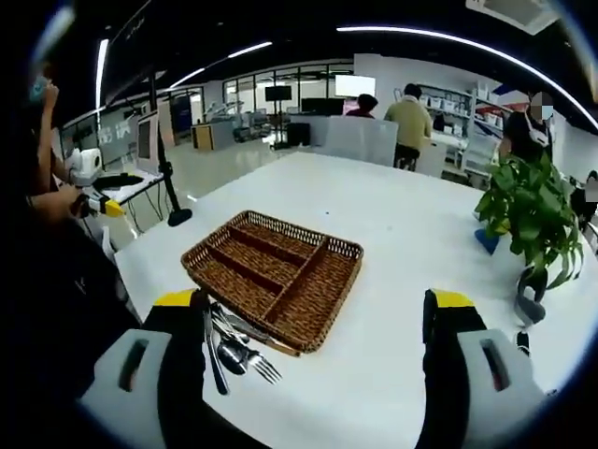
[INFO] the stand at pixel 179,217 observed depth: 58.1 cm.
[INFO] viewer distance to the white table at pixel 393,243: 49.0 cm.
[INFO] depth gap point 299,75 vs point 203,215: 434.7 cm.
[INFO] front-most of point 282,253, point 275,183: Point 282,253.
[INFO] more distant of point 284,255 / point 384,100: Point 384,100.
[INFO] point 422,293 z-depth: 34.4 cm.
